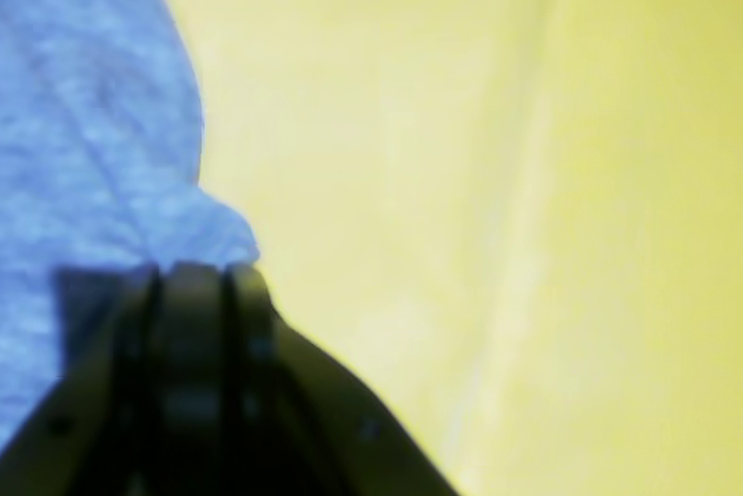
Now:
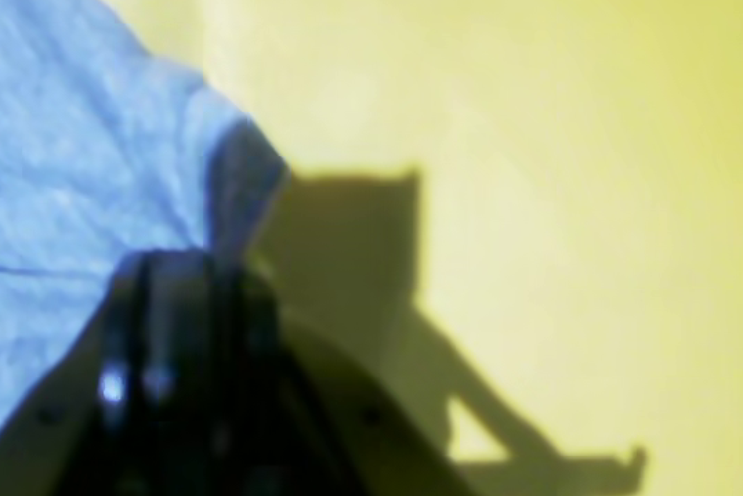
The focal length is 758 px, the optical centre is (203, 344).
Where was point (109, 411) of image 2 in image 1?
on the gripper
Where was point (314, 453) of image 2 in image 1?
on the gripper
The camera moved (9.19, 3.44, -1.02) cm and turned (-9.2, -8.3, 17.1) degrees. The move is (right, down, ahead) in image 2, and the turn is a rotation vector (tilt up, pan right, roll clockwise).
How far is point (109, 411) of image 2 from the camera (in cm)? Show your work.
Match in image 1: it moves with the camera, so can't triangulate
Depth ≈ 9.1 cm
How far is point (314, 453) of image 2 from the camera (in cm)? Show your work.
Match in image 1: it moves with the camera, so can't triangulate
Depth ≈ 8.5 cm
